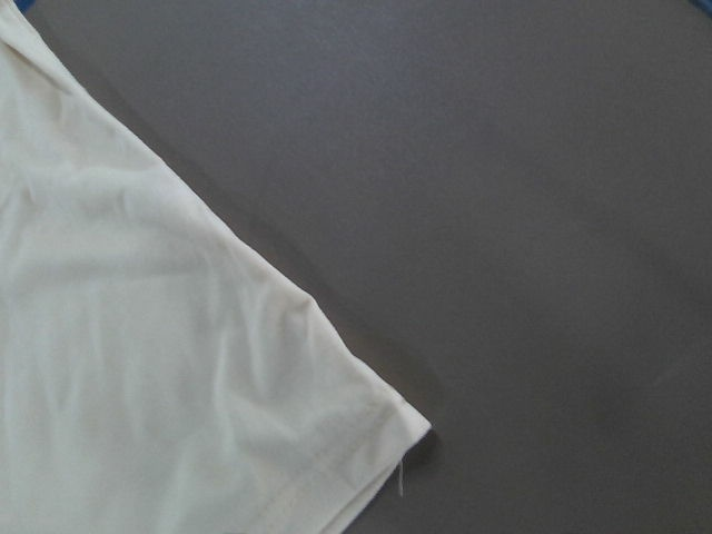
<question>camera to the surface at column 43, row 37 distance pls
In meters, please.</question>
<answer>About 0.254m from the camera.</answer>
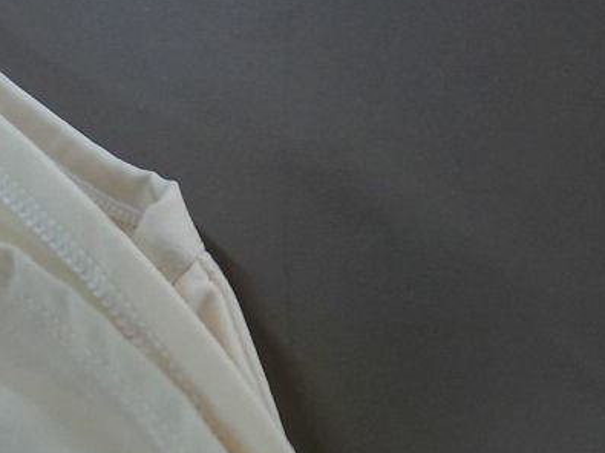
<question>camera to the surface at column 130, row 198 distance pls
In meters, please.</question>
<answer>About 0.210m from the camera.</answer>
